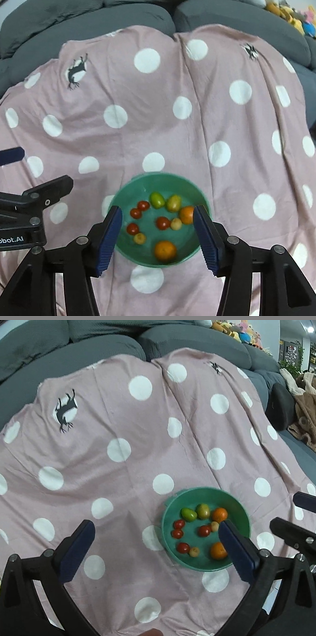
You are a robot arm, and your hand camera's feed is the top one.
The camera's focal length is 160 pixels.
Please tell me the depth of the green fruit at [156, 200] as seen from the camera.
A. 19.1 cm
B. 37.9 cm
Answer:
B
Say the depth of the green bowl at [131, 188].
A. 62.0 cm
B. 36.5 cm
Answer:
B
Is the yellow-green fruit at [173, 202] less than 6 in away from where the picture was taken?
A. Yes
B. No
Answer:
B
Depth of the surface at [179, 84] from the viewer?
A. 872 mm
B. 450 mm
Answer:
B
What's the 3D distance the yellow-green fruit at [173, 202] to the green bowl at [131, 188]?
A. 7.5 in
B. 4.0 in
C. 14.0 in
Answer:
B
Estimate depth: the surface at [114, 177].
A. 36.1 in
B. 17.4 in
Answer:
B
